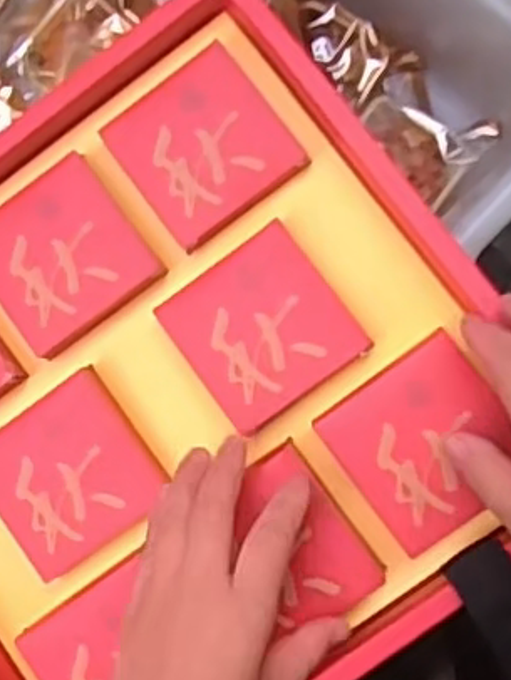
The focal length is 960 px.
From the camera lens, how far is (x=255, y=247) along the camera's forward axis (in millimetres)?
533

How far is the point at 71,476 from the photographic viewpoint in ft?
1.72

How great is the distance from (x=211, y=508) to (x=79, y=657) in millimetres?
135

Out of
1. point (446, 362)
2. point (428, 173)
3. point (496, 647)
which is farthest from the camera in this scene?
point (428, 173)

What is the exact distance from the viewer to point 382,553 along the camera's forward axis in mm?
524

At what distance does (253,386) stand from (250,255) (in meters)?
0.07

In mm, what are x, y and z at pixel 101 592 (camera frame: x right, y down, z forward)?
(-85, 139, 530)

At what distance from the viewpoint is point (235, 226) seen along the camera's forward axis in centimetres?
53.9

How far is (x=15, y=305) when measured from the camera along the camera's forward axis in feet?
1.74

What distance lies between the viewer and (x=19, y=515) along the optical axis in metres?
0.53

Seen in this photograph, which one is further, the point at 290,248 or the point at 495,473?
the point at 290,248

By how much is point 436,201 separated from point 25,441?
32.4 cm

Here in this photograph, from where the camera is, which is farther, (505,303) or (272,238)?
(272,238)

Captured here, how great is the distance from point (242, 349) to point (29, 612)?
20.0 centimetres

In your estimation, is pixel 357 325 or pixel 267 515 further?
pixel 357 325

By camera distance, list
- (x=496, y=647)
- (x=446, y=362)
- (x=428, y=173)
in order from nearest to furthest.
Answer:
(x=496, y=647), (x=446, y=362), (x=428, y=173)

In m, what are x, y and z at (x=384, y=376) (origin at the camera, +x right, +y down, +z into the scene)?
(0.068, 0.019, 0.521)

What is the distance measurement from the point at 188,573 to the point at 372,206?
22.1cm

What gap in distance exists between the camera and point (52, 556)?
0.52 m

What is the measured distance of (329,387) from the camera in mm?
533

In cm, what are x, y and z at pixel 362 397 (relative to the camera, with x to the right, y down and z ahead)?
(5.6, 3.0, 51.8)

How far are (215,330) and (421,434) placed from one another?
4.72 inches

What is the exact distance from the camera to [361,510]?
53.0 centimetres
